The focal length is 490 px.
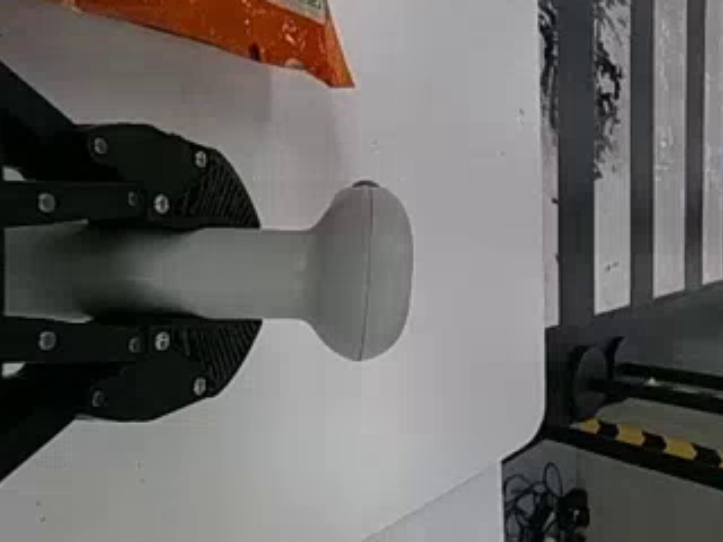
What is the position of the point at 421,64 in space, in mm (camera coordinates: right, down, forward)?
(45, -154, 360)

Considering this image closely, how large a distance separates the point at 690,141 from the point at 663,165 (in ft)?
1.750

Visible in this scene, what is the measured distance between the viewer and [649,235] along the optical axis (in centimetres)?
254.2

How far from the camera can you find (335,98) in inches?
12.36

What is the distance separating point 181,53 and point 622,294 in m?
2.516

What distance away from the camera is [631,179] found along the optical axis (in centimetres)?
235.9

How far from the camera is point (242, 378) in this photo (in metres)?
0.283

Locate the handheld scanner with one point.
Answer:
(364, 272)

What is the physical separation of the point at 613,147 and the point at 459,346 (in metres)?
2.241

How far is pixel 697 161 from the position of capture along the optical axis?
3031 millimetres

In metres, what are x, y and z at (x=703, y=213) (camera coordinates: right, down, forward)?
(2.361, -0.400, 3.135)

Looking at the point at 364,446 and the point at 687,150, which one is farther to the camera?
the point at 687,150

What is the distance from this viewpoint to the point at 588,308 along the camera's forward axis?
2.104 meters

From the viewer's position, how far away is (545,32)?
182.4 centimetres

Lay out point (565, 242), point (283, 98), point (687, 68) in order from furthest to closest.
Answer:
1. point (687, 68)
2. point (565, 242)
3. point (283, 98)

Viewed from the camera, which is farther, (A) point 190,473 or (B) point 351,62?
(B) point 351,62

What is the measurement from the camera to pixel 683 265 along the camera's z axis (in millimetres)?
2898

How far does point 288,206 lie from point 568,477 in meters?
2.169
